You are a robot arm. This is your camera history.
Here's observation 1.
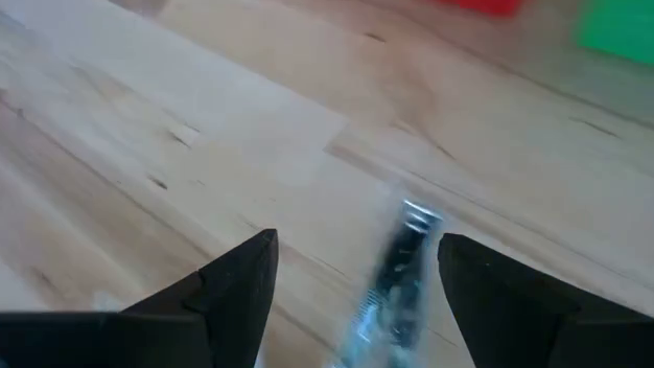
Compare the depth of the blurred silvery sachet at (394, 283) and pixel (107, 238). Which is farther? pixel (107, 238)
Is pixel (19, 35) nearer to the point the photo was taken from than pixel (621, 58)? no
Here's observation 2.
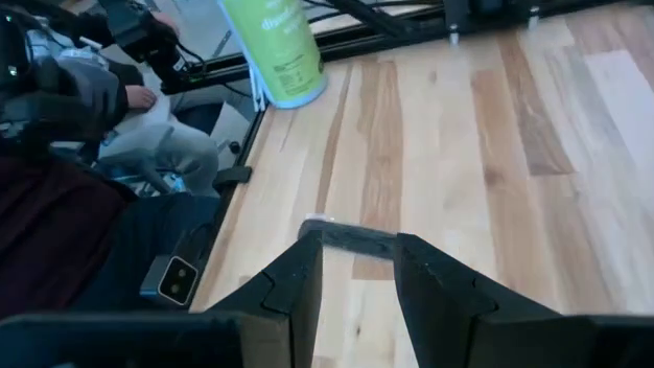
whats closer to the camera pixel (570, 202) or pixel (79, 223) pixel (570, 202)
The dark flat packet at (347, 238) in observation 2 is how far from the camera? 0.371 meters
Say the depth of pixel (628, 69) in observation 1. 0.144 meters
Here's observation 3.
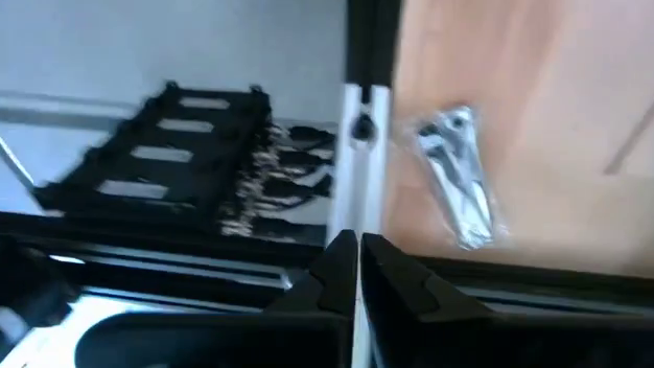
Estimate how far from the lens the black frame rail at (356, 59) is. 0.131 meters
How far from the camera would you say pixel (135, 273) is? 0.232 meters
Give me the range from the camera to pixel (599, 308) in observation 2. 0.261 meters
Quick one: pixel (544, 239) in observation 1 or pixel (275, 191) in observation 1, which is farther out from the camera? pixel (275, 191) in observation 1
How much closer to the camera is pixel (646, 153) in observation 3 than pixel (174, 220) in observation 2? 0.549 meters
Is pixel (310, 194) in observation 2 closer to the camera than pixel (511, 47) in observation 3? no
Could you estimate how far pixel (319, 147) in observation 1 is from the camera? 0.172 meters
